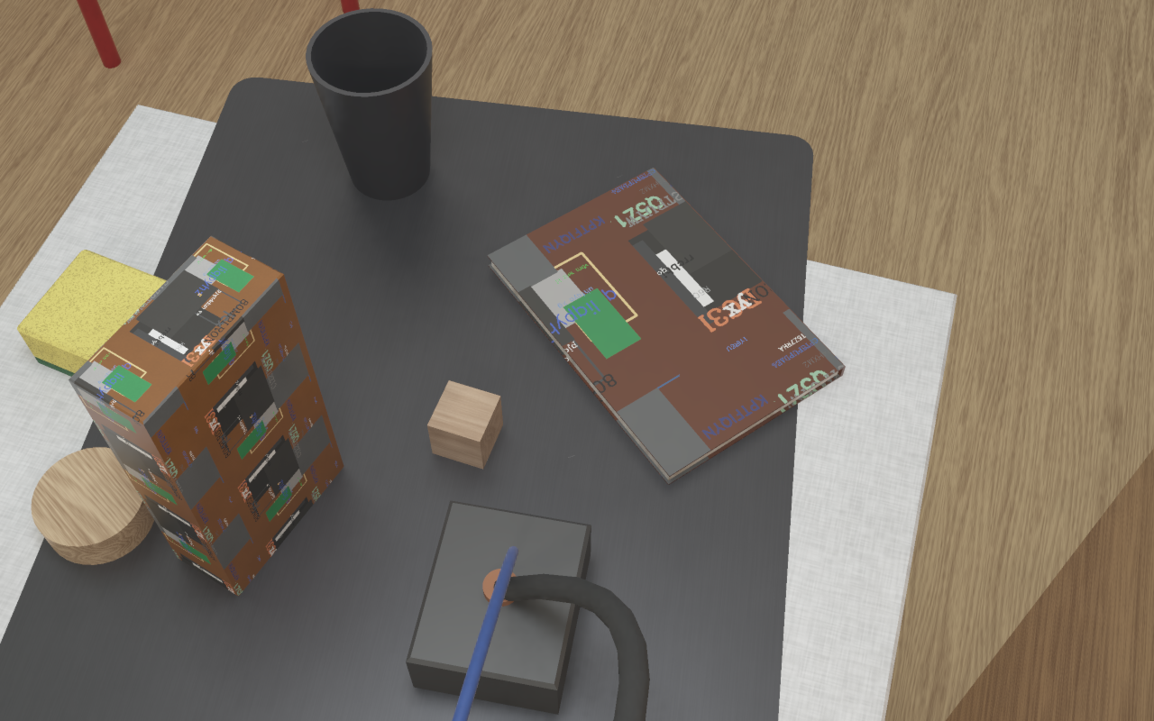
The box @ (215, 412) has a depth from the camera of 56 cm.
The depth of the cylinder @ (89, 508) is 66 cm.
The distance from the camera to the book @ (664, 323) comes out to 74 cm.
